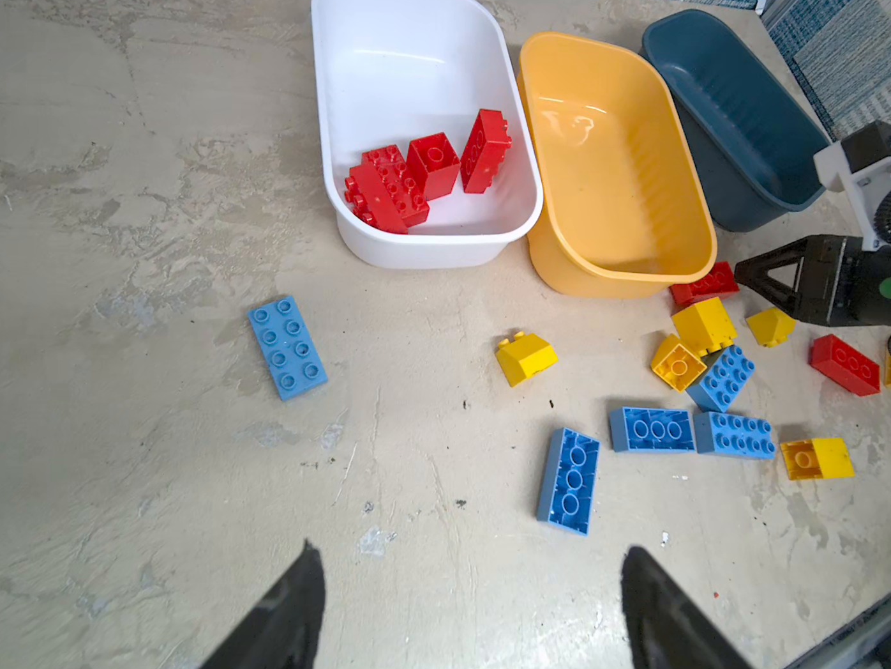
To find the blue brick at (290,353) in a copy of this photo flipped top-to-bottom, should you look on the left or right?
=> left
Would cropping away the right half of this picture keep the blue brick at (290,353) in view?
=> yes
